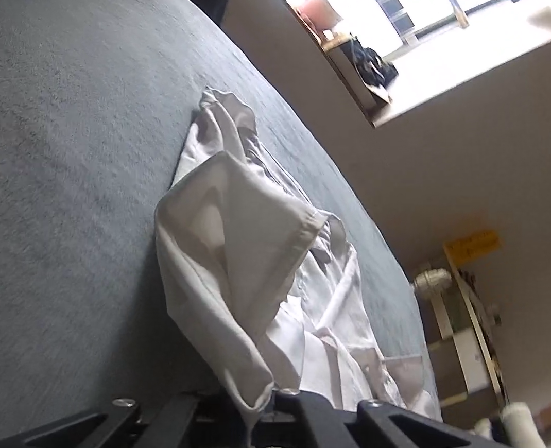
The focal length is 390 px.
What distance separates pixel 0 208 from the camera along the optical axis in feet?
0.47

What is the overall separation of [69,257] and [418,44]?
2.44m

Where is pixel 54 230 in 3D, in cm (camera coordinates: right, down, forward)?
(-10.8, 0.0, 16.7)

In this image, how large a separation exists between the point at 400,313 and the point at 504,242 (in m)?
1.42

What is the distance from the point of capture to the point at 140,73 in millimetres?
328

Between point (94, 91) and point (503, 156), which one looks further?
point (503, 156)

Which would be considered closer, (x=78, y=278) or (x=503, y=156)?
(x=78, y=278)

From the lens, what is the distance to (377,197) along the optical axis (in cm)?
178.6

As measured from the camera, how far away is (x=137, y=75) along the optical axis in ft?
1.05

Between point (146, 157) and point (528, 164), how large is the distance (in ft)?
6.30

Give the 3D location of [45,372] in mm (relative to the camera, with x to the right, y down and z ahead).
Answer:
(-94, 58, 128)

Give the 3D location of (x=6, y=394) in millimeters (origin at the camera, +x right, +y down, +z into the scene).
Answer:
(-101, 61, 108)

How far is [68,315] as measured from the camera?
0.499 feet

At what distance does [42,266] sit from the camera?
152 mm

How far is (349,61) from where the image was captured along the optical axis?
62.81 inches

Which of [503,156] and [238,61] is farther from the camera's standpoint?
[503,156]

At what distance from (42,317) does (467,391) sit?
159.1 centimetres

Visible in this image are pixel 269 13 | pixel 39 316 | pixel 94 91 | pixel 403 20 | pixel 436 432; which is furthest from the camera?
pixel 403 20

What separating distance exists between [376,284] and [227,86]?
45.1cm

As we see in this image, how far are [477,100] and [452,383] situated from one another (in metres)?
1.25

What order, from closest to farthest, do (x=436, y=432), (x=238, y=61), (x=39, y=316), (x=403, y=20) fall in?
(x=436, y=432) → (x=39, y=316) → (x=238, y=61) → (x=403, y=20)

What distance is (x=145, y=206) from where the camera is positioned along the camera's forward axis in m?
0.24

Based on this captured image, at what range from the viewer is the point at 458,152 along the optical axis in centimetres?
163.4
